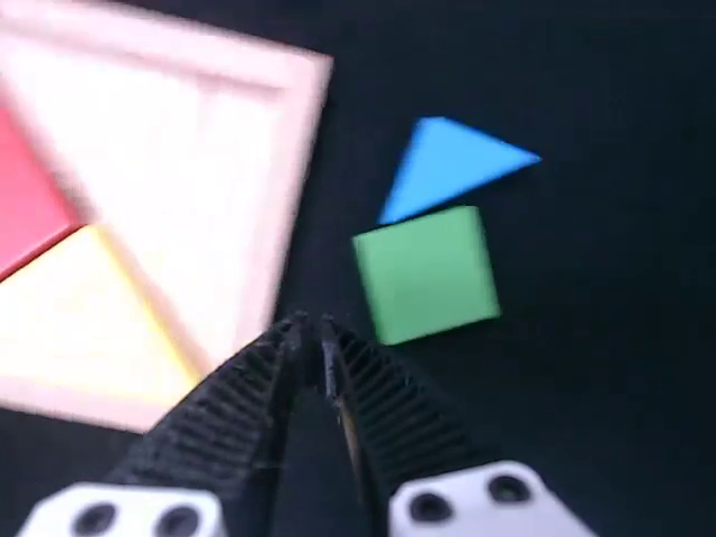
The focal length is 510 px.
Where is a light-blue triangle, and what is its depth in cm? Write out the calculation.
Pixel: (452, 165)
Opposite edges: (428, 117), (461, 195)
Apparent size = sqrt((461 - 428)^2 + (195 - 117)^2) = 85 px
Real size ≈ 2.6 cm
Depth = focal length * real size / apparent size = 510 * 2.6 / 85 = 15.6 cm
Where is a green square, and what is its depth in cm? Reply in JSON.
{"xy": [427, 272], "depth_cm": 15.8}
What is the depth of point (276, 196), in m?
0.159
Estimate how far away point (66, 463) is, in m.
0.172
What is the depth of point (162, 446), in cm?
8.8
